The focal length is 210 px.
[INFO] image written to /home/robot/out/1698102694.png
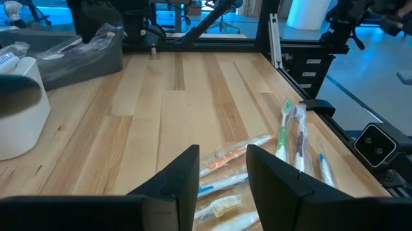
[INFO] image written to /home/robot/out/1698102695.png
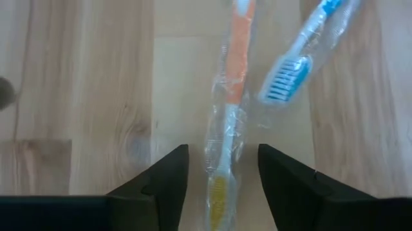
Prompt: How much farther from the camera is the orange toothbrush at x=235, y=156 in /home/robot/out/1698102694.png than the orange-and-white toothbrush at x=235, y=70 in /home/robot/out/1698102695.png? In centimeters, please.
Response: 17.7 cm.

